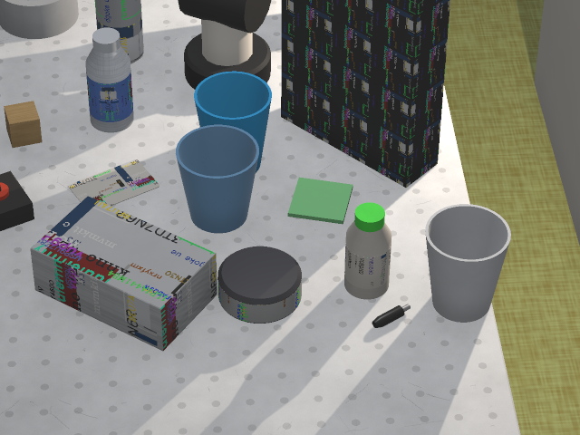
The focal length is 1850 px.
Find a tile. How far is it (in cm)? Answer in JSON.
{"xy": [320, 200], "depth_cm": 199.6}
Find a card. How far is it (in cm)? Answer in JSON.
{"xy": [116, 184], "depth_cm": 202.0}
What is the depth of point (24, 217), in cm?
196.7
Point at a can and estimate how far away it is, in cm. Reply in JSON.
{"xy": [259, 285], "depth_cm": 185.5}
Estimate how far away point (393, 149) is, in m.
1.999
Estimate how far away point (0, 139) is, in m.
2.077
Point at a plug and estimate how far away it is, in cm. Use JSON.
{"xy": [390, 316], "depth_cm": 185.7}
